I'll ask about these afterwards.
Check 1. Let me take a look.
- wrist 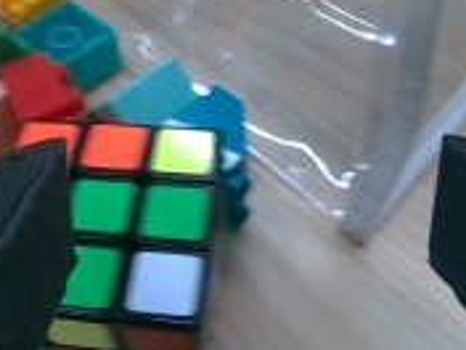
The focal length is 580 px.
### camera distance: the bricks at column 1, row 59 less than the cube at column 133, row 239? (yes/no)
No.

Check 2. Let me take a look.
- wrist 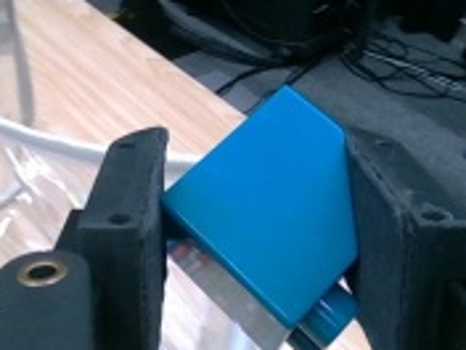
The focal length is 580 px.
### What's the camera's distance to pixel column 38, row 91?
The camera is 54.7 cm from pixel column 38, row 91.

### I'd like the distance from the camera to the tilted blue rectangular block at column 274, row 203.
9.7 cm or so.

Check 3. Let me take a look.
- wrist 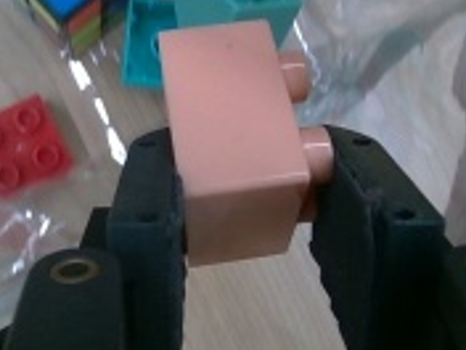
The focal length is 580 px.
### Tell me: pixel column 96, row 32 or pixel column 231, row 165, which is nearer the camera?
Pixel column 231, row 165, it seems.

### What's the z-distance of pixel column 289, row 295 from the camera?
It's roughly 25.7 cm from the lens.

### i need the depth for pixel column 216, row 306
Around 25.0 cm.

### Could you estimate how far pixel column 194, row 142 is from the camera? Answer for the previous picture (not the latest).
53.3 cm or so.

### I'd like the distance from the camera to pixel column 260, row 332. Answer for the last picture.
That's 25.5 cm.

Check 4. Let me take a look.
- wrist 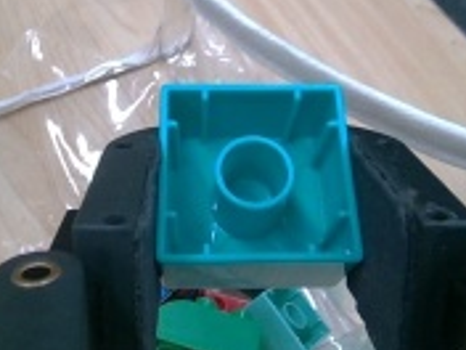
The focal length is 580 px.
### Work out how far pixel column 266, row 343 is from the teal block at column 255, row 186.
Best guess: 15.8 cm.

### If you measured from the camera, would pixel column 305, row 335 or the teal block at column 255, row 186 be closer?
The teal block at column 255, row 186 is the nearer one.

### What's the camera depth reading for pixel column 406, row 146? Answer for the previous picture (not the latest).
26.9 cm or so.

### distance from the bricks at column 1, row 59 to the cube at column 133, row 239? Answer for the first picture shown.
10.9 cm

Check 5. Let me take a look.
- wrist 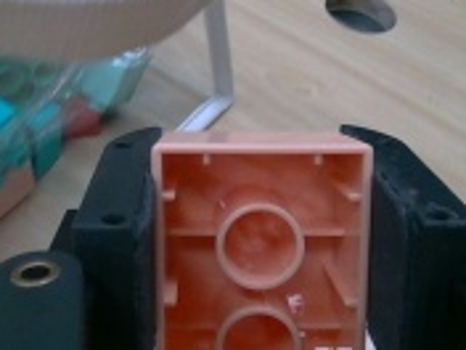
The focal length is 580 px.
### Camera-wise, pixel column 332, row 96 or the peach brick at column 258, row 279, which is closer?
That would be the peach brick at column 258, row 279.

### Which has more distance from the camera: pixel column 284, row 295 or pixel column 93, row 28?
My answer is pixel column 93, row 28.

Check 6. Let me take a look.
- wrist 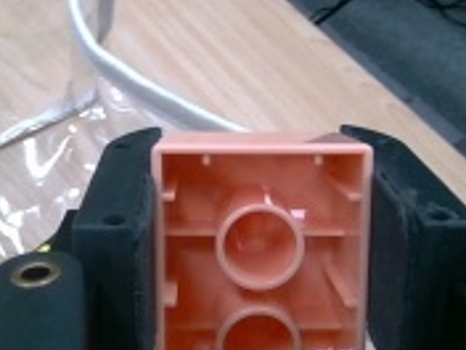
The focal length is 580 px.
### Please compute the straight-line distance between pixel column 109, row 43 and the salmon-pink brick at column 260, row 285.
I get 39.1 cm.

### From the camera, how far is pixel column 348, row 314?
Roughly 8.5 cm.

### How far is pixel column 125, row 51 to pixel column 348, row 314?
approx 39.0 cm

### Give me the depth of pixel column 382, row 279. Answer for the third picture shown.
Maybe 7.6 cm.

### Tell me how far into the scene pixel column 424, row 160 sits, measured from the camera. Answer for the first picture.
I'd estimate 22.1 cm.

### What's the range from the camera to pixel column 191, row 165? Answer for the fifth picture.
Roughly 8.6 cm from the viewpoint.

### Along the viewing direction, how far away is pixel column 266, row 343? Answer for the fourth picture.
Estimated at 25.3 cm.

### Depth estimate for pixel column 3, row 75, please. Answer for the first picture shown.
Approximately 20.3 cm.

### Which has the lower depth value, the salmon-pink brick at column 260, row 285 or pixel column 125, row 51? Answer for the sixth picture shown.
The salmon-pink brick at column 260, row 285 is the nearer one.

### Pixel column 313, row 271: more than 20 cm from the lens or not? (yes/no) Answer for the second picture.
No.

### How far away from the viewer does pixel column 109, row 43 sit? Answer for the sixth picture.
It's roughly 44.2 cm from the lens.

